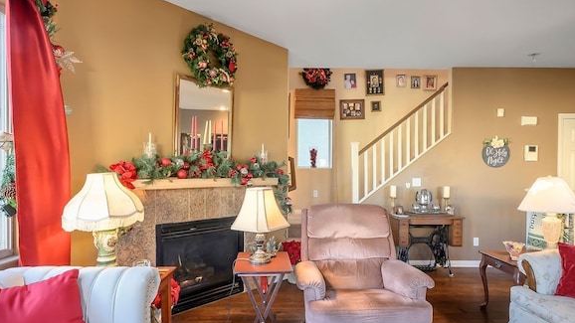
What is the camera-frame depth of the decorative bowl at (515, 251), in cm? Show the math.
Edges: (503, 244), (525, 244)
Actual size across the view ≈ 18.4 cm
Apparent size = 525 − 503 = 22 px
Focal length ≈ 320 px
Depth = focal length × actual size / apparent size = 320 × 18.4 / 22 = 267.6 cm
